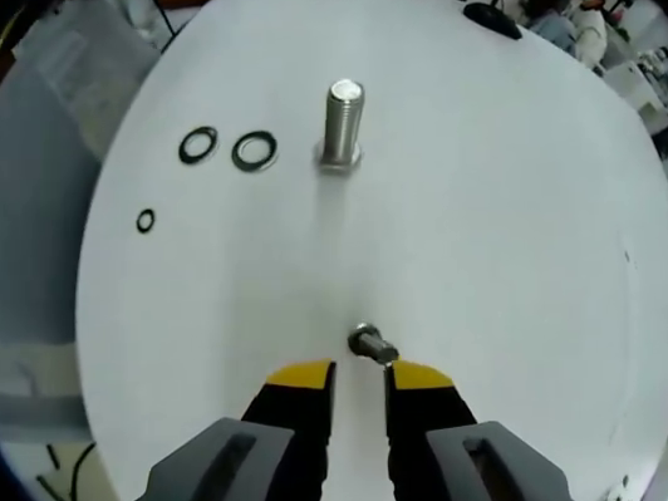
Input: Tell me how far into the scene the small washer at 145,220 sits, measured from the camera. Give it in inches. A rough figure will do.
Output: 6 inches
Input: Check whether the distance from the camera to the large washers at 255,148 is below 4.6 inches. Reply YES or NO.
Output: NO
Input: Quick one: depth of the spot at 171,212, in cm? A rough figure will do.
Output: 16 centimeters
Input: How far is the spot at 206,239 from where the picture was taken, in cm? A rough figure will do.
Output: 16 centimeters
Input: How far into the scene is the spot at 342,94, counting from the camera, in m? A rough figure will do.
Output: 0.11 meters
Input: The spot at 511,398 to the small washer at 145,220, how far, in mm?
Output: 302 millimeters
